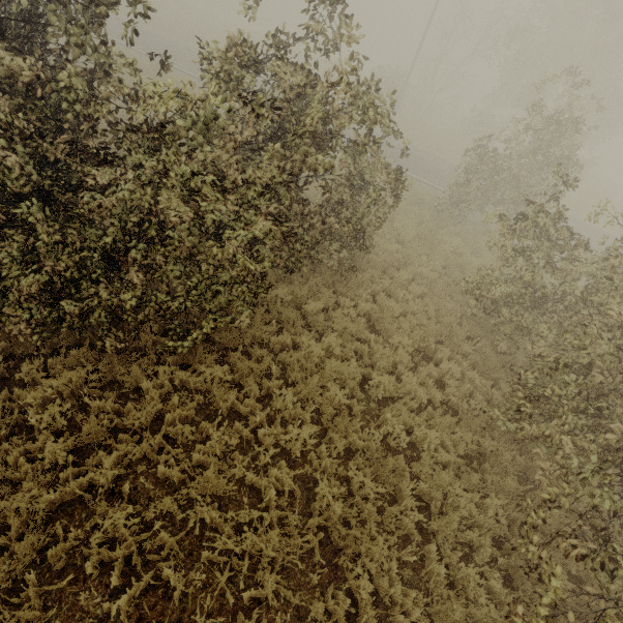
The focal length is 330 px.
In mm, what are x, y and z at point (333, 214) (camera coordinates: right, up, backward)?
(583, 2498, -8571)

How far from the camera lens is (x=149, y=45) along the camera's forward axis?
2452cm

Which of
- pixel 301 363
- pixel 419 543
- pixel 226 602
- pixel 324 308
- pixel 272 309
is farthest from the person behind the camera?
pixel 324 308

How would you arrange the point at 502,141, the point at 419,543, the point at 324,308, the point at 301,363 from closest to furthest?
the point at 419,543, the point at 301,363, the point at 324,308, the point at 502,141

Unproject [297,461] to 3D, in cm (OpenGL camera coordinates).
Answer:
(-24, -260, -573)

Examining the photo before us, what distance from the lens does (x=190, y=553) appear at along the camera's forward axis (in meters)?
4.47

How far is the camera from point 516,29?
21281 mm

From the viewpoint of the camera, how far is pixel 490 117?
2749 centimetres

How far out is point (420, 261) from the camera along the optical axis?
11637 millimetres

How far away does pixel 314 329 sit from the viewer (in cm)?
804

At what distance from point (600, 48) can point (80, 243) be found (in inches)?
1113

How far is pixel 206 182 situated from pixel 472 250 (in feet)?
39.3

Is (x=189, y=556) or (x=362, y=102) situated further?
(x=362, y=102)

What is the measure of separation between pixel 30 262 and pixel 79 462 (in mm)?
3022

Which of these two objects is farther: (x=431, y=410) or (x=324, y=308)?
(x=324, y=308)

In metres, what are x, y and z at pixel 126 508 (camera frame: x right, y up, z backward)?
(-2.49, -2.66, -4.49)

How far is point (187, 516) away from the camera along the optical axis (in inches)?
181

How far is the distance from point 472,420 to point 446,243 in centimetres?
780

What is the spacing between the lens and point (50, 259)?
483 cm

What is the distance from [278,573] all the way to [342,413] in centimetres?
264

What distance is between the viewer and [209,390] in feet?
20.5

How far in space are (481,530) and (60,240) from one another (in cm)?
774

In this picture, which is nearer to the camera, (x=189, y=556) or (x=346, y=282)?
(x=189, y=556)
